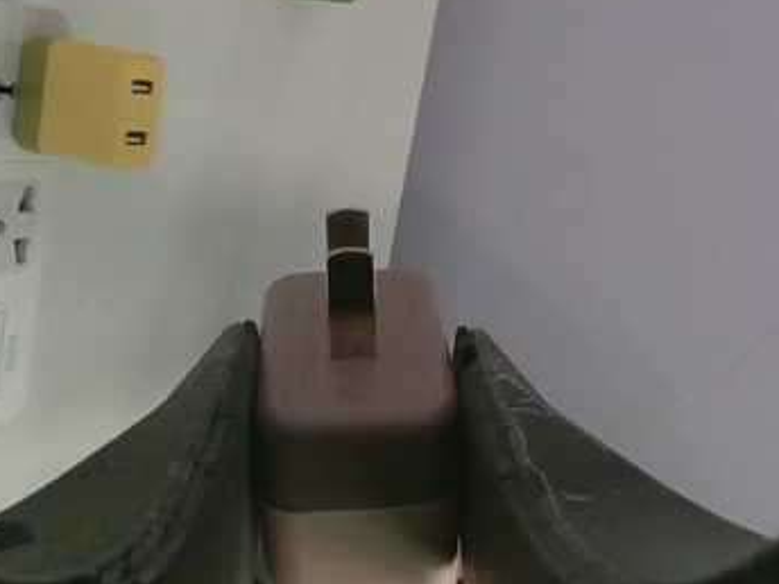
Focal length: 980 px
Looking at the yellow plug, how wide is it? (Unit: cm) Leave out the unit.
5.1

